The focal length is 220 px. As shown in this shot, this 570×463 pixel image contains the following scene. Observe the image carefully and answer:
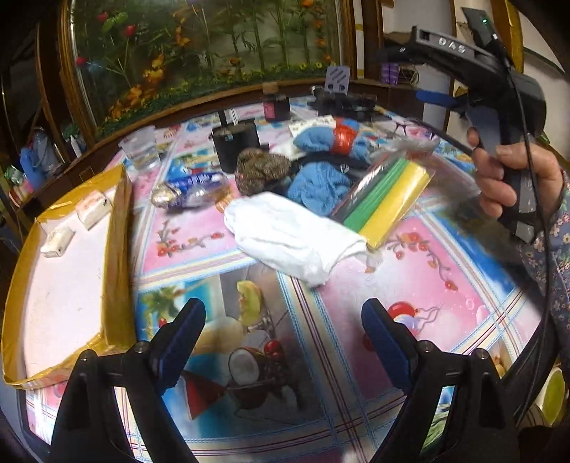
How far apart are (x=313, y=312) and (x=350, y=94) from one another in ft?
1.922

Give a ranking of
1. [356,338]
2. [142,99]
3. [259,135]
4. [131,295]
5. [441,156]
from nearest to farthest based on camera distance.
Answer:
1. [356,338]
2. [131,295]
3. [441,156]
4. [259,135]
5. [142,99]

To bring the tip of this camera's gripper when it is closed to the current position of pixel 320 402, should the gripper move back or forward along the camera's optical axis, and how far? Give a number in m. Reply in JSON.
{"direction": "back", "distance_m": 0.030}

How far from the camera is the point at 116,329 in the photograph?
11.1cm

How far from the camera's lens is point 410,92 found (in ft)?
3.713

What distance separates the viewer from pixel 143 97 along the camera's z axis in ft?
2.996

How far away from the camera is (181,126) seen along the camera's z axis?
21.25 inches

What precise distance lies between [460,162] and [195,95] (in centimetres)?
137.8

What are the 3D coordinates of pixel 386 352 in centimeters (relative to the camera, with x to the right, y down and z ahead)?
(4.0, 4.4, 7.0)

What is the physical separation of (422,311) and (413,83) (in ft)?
6.043

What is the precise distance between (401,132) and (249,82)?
3.734 ft

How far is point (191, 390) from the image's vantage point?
108mm

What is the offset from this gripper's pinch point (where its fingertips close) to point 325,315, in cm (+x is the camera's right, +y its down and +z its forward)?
(2.8, 1.6, 1.0)

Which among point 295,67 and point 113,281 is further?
point 295,67

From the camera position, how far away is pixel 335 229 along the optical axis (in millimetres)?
177

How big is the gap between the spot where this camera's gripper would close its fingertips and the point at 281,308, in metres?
0.021

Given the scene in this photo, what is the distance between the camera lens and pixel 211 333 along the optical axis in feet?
0.450

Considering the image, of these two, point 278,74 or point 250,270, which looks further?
point 278,74

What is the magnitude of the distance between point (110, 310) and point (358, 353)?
0.172 m

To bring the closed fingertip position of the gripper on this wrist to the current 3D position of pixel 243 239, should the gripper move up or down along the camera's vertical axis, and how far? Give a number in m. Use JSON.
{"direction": "up", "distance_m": 0.035}

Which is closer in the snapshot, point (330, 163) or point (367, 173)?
point (367, 173)

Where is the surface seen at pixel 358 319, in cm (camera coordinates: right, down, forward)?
(5.0, 5.4, 13.5)

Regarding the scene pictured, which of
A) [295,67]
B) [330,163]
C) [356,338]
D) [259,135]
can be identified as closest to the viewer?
[356,338]

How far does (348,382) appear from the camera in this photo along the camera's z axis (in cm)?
10.7

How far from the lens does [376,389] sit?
3.96 inches

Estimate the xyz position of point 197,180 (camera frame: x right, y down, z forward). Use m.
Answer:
(-0.098, -0.068, 0.230)
